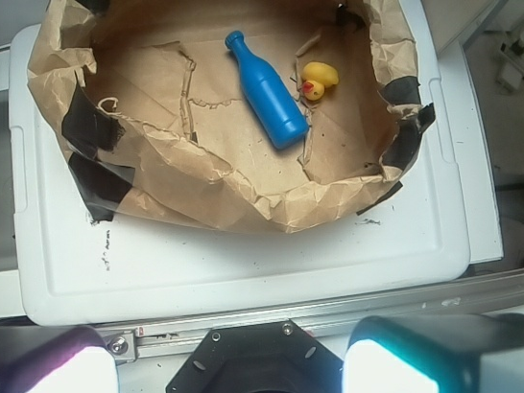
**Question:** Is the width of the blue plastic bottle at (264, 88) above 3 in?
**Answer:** no

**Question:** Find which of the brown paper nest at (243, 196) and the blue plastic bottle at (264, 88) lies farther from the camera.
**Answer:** the blue plastic bottle

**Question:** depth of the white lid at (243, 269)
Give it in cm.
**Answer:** 28.5 cm

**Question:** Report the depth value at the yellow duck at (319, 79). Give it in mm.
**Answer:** 274 mm

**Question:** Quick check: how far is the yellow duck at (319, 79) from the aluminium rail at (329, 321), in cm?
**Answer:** 21.6 cm

